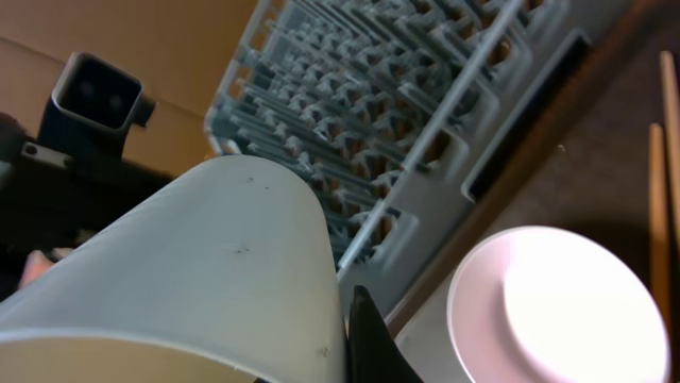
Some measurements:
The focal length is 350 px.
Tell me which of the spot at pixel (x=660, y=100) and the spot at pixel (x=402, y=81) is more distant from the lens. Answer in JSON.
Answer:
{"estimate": "spot at pixel (x=402, y=81)"}
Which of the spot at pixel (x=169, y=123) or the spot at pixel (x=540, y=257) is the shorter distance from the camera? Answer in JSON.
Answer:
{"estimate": "spot at pixel (x=540, y=257)"}
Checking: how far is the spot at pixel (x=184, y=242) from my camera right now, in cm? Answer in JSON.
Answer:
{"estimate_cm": 7.2}
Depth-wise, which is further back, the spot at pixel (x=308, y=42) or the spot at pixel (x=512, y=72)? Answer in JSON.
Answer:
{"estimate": "spot at pixel (x=308, y=42)"}
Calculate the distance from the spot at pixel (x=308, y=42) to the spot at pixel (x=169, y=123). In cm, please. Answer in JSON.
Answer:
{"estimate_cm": 42.5}
